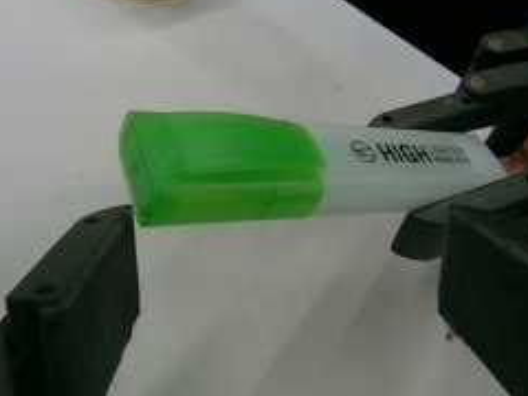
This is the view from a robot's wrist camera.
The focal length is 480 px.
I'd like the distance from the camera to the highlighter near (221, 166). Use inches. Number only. 4.2
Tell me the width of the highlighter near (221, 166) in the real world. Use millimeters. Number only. 23
